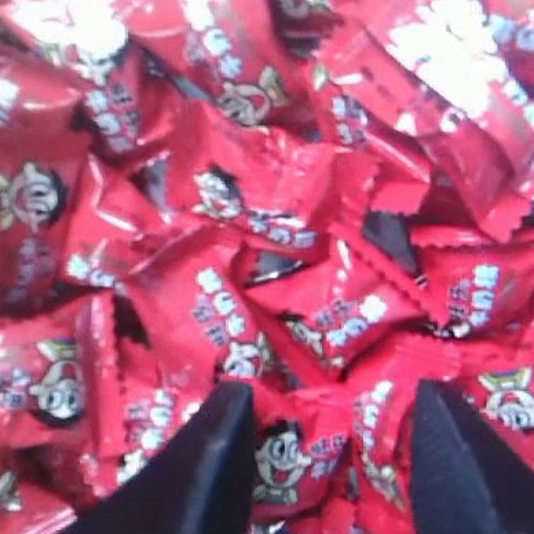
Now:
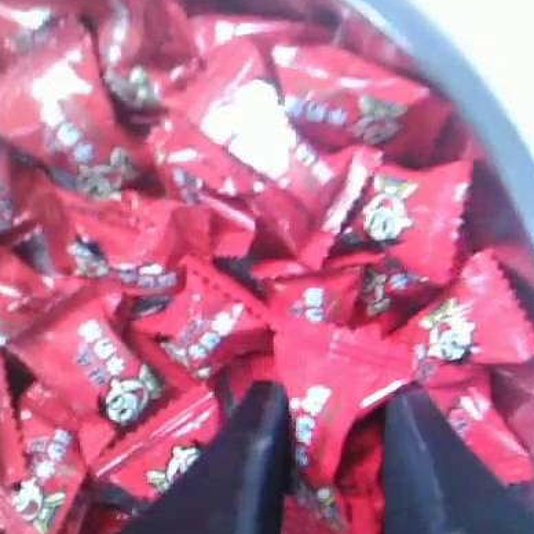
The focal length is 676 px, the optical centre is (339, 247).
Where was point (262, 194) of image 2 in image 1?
[450, 137]
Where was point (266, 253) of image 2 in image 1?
[437, 215]
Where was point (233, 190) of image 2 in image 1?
[413, 129]
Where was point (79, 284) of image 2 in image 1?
[200, 225]
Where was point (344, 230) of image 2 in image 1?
out of view
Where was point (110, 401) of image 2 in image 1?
[228, 367]
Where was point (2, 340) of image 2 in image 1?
[108, 280]
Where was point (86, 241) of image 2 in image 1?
[222, 172]
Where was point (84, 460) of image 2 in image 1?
hidden
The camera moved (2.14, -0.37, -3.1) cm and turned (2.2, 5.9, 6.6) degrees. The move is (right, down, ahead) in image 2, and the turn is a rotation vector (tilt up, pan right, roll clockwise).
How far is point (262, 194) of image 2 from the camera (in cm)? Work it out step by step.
Match in image 1: (450, 137)
Lens distortion: small
With the camera's turn undone = (450, 137) rotated by (-2.2, -5.9, -6.6) degrees = (368, 157)
Shift in x = 368 - 262 = 106 px
Pixels from centre = 368 - 339 = 29 px
Depth = (focal length * move right - pixels from centre * move ahead) / shift = (676 * 2.14 - 29 * (-3.1)) / 106 = (1446.64 - (-89.9)) / 106 = 1536.54 / 106 = 14.5 cm
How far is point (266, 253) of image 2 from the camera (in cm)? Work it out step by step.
Match in image 1: (437, 215)
Lens distortion: small
With the camera's turn undone = (437, 215) rotated by (-2.2, -5.9, -6.6) degrees = (364, 234)
Shift in x = 364 - 266 = 98 px
Pixels from centre = 364 - 339 = 25 px
Depth = (focal length * move right - pixels from centre * move ahead) / shift = (676 * 2.14 - 25 * (-3.1)) / 98 = (1446.64 - (-77.5)) / 98 = 1524.14 / 98 = 15.6 cm
